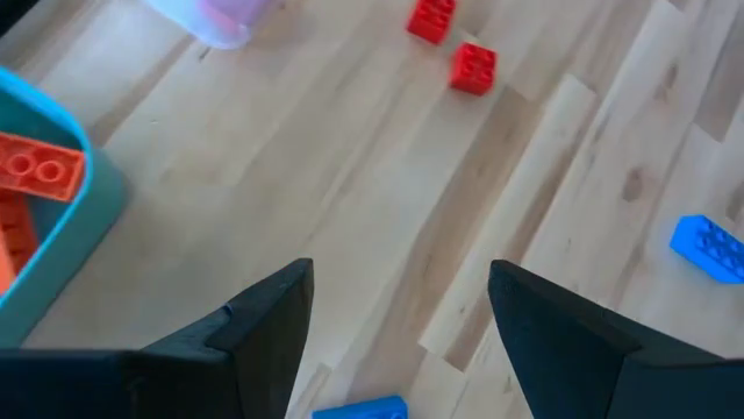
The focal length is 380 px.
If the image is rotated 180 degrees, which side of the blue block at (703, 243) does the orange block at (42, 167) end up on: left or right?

right

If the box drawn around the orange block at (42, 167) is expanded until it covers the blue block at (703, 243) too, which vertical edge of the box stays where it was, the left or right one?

left

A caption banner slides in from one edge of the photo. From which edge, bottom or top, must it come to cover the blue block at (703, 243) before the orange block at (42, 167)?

bottom

